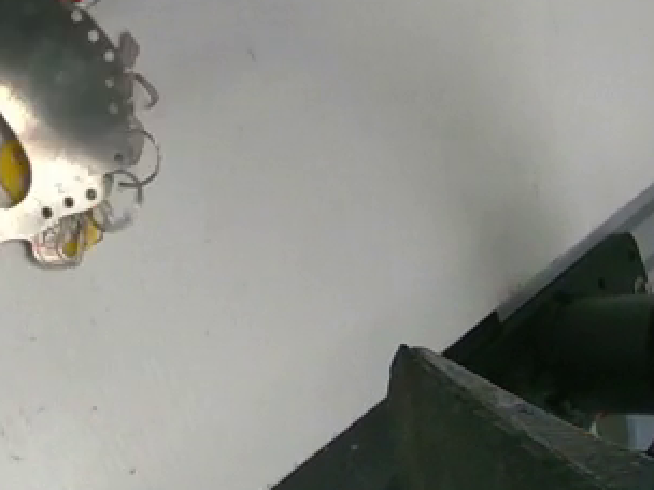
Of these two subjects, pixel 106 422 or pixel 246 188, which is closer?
pixel 106 422

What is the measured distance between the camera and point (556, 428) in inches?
4.48

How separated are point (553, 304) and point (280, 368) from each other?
7.44 inches

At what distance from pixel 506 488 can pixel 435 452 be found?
2.4cm

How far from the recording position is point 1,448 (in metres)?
0.307

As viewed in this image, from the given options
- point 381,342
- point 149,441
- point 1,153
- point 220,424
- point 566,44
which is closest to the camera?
point 1,153

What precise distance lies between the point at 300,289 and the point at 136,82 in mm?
116

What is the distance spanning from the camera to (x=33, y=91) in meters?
0.325

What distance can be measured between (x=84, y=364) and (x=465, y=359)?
21.9 centimetres

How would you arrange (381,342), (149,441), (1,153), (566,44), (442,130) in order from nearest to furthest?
(1,153)
(149,441)
(381,342)
(442,130)
(566,44)

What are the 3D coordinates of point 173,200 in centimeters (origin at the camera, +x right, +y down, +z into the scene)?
(-6.2, -1.8, 37.2)

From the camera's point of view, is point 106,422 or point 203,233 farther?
point 203,233

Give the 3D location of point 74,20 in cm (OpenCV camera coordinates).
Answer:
(-9.3, -8.3, 33.4)

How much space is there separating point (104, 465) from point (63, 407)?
28mm

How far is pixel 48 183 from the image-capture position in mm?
330

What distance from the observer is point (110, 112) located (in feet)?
1.137

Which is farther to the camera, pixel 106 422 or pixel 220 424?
pixel 220 424

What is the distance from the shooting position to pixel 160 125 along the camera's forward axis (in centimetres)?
37.2

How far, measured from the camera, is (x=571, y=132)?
0.582 m

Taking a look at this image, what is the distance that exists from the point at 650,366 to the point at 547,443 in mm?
390

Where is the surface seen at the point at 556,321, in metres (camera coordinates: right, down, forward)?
(0.114, 0.040, 0.517)

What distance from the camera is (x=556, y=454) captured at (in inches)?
4.07

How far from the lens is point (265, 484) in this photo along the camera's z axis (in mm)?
390
